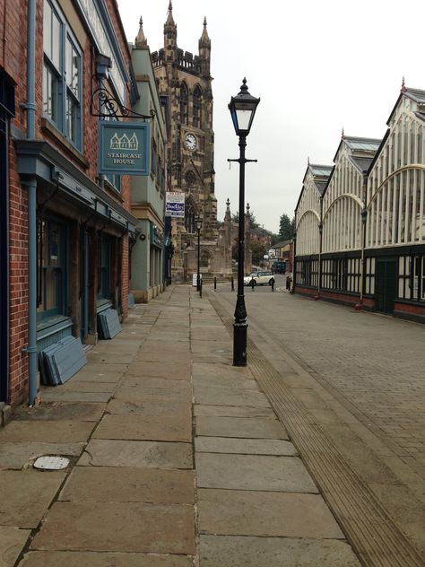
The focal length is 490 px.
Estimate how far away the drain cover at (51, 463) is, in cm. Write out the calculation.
Opposite edges: (33, 463), (69, 463)
Real size ≈ 31.7 cm
Size in the image = 69 - 33 = 36 px
Depth = focal length · real size / size in the image = 490 · 31.7 / 36 = 431.5 cm
